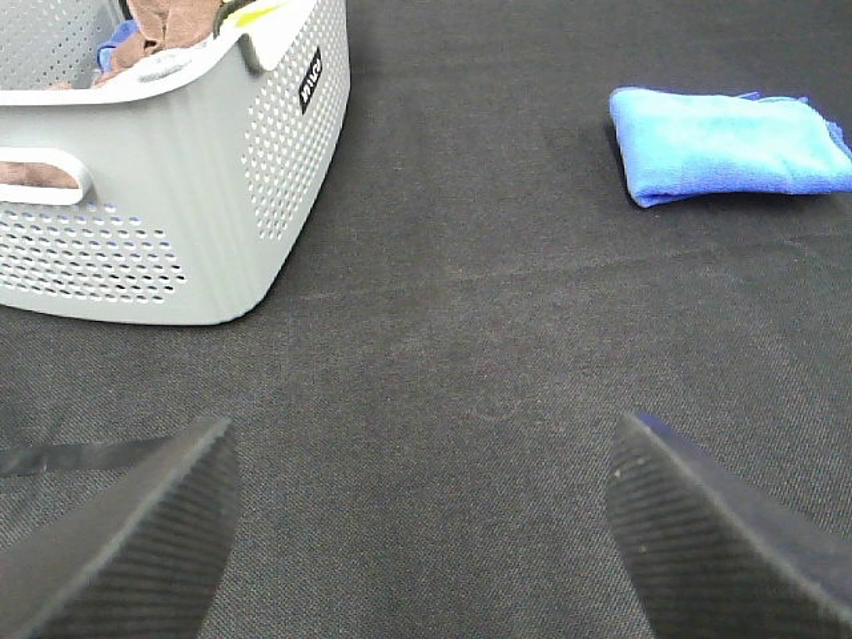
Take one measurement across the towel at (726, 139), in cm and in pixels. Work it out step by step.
Physical span ~ 17.3 cm
Edge pixels: (619, 148), (841, 131)
Apparent span = sqrt((841 - 619)**2 + (148 - 131)**2) = 223 px
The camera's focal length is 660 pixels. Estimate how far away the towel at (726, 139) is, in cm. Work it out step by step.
Distance = focal length * physical span / apparent span = 660 * 17.3 / 223 = 51.2 cm
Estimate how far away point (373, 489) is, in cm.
37.3
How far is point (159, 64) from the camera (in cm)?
51.9
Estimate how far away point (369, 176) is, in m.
0.553
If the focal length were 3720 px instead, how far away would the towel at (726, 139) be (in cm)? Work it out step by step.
Distance = focal length * physical span / apparent span = 3720 * 17.3 / 223 = 288.6 cm
